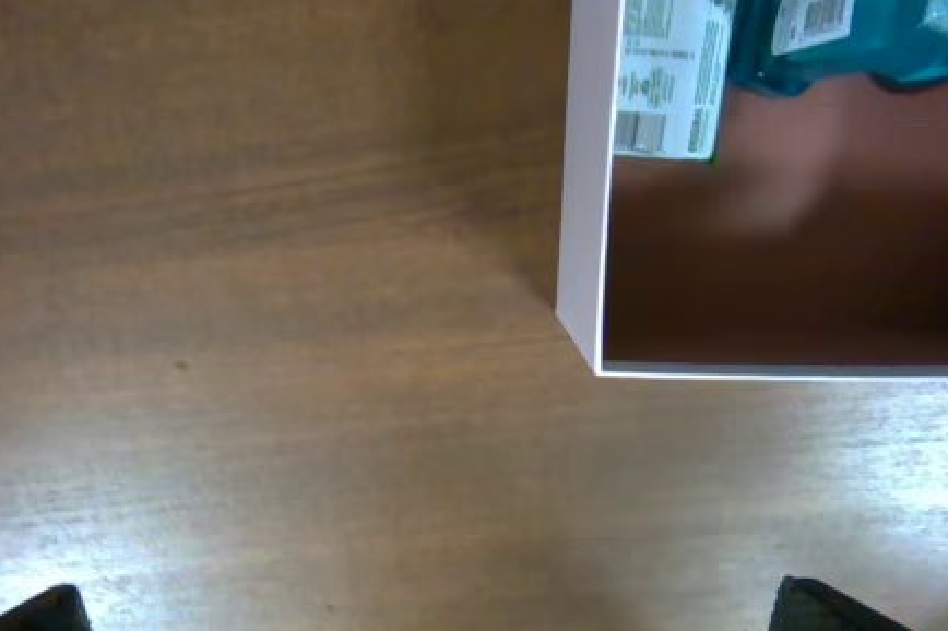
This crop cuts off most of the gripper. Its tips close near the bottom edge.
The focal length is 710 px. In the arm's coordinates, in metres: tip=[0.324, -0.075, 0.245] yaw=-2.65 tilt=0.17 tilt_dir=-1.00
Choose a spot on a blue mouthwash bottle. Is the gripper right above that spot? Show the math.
Blue mouthwash bottle: at (903, 29)
Spot straight below the gripper: (448, 292)
Error right in the picture ≈ 0.121 m
Error up in the picture ≈ 0.095 m
Picture right, in the arm's axes = (cos(yaw), sin(yaw)) = (cos(-2.65), sin(-2.65)) = (-0.882, -0.472)
Picture up, in the arm's axes = (-sin(yaw), cos(yaw)) = (0.472, -0.882)
Move = error right × picture right + error up × picture up = 0.121 × (-0.882, -0.472) + 0.095 × (0.472, -0.882) = (-0.062, -0.141) m
New position = tip + move = (0.324, -0.075) + (-0.062, -0.141) = (0.262, -0.216) m
Distance to move = √((-0.062)² + (-0.141)²) = 0.154 m
Lined up (within 0.02 m)? 0.154 ≥ 0.02, so no
